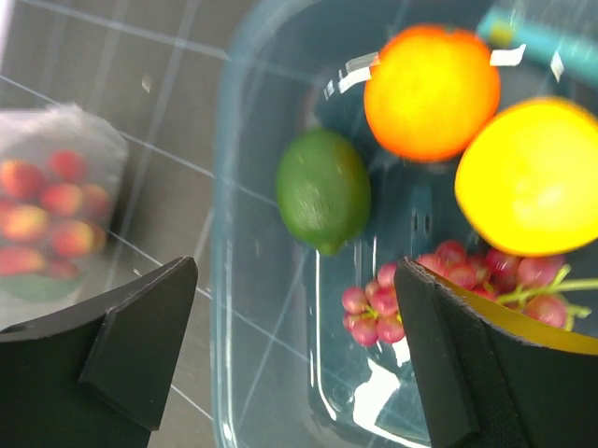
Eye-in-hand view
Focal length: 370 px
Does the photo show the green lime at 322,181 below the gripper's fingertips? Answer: No
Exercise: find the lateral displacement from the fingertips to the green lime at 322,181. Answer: Right: 0.017m
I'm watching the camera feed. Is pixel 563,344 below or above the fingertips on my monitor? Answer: Below
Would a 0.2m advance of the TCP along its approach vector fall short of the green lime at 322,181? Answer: No
